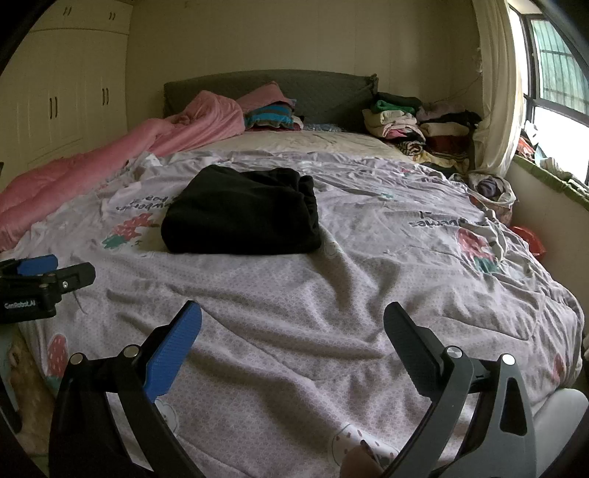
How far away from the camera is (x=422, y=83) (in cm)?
171.5

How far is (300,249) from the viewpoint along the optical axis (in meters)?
0.265

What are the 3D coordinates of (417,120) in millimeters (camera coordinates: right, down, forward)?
(985, -957, 1400)

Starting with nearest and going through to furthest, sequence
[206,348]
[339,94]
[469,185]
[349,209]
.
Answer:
[206,348], [349,209], [469,185], [339,94]

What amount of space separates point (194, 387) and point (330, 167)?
2.001 ft

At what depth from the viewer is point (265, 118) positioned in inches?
61.31

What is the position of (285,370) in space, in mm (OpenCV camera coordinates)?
(-5, 96, 149)

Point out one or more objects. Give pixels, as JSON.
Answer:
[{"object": "wardrobe", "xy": [63, 103]}]

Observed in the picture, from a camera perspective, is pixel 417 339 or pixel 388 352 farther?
pixel 388 352

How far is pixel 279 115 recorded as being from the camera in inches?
62.24

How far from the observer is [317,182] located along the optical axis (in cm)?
47.8

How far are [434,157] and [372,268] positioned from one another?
1.686m

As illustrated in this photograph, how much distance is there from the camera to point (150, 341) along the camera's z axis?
0.068 metres

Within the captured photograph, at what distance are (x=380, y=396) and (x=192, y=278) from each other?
0.677 feet

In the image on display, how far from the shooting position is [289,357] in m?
0.159

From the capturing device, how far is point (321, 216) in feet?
1.183

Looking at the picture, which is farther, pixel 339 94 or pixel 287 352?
pixel 339 94

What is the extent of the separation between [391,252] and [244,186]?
8.74 inches
